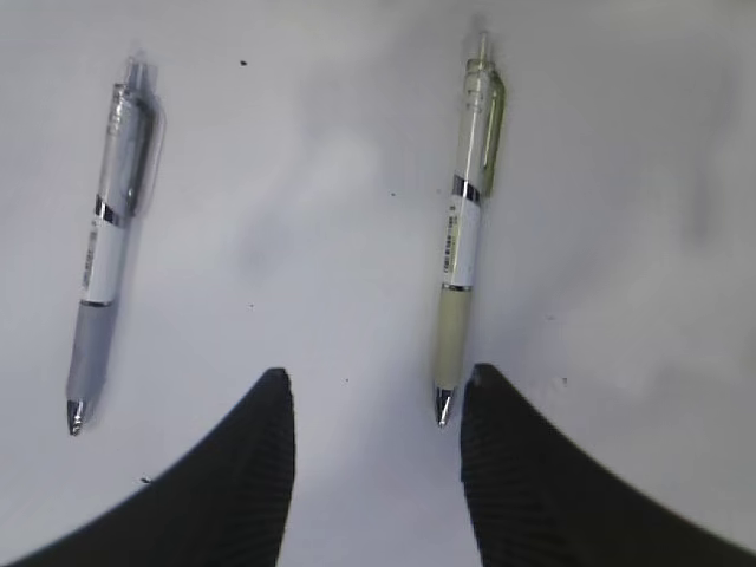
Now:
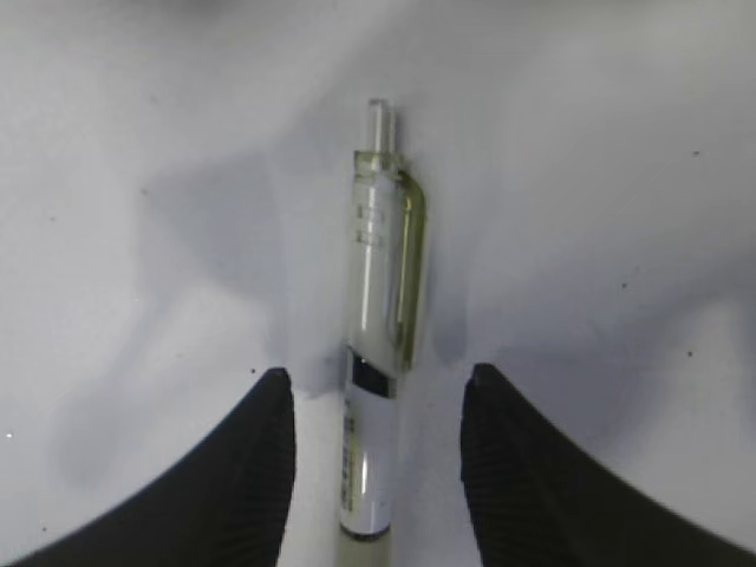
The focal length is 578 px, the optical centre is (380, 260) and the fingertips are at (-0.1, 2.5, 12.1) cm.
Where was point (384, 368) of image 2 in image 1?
[477, 187]
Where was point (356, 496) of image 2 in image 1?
[455, 262]
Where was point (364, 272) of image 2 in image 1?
[469, 128]
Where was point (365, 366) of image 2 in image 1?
[467, 184]
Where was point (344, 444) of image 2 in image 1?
[448, 234]
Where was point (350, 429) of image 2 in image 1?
[454, 223]
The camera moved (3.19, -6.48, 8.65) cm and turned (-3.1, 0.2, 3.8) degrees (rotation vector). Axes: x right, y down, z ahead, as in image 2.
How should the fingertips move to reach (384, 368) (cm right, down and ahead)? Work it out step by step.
Match in image 1: (477, 187)
Lens distortion: small
With the camera's turn undone = (477, 187) rotated by (3.1, -0.2, -3.8) degrees = (470, 149)
Parallax in y = 149 − 368 = -219 px
Pixels from centre = 149 − 260 = -111 px
Depth = (focal length × move down − pixels from centre × move ahead) ÷ parallax = (578 × (-6.48) − (-111) × 8.65) ÷ (-219) = (-3745.44 − (-960.15)) ÷ (-219) = -2785.29 ÷ (-219) = 12.7 cm
Right of the camera = (x − centre x) × depth ÷ focal length = (384 − 380) × 12.7 ÷ 578 = 0.1 cm
Down from the camera = (y − centre y) × depth ÷ focal length = (368 − 260) × 12.7 ÷ 578 = 2.4 cm
From the fingertips = (right, down, depth) − fingertips = (0.1, 2.4, 12.7) − (-0.1, 2.5, 12.1) = (0.2, -0.1, 0.6) cm
Would closing now pinch that exact spot? maybe
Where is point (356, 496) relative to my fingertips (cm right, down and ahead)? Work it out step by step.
Match in image 1: (455, 262)
Lens distortion: small
With the camera's turn undone = (455, 262) rotated by (3.1, -0.2, -3.8) degrees = (452, 226)
Parallax in y = 226 − 496 = -270 px
Pixels from centre = 226 − 260 = -34 px
Depth = (focal length × move down − pixels from centre × move ahead) ÷ parallax = (578 × (-6.48) − (-34) × 8.65) ÷ (-270) = (-3745.44 − (-294.1)) ÷ (-270) = -3451.34 ÷ (-270) = 12.8 cm
Right of the camera = (x − centre x) × depth ÷ focal length = (356 − 380) × 12.8 ÷ 578 = -0.5 cm
Down from the camera = (y − centre y) × depth ÷ focal length = (496 − 260) × 12.8 ÷ 578 = 5.2 cm
From the fingertips = (right, down, depth) − fingertips = (-0.5, 5.2, 12.8) − (-0.1, 2.5, 12.1) = (-0.4, 2.7, 0.7) cm
Would closing now pinch that exact spot? no
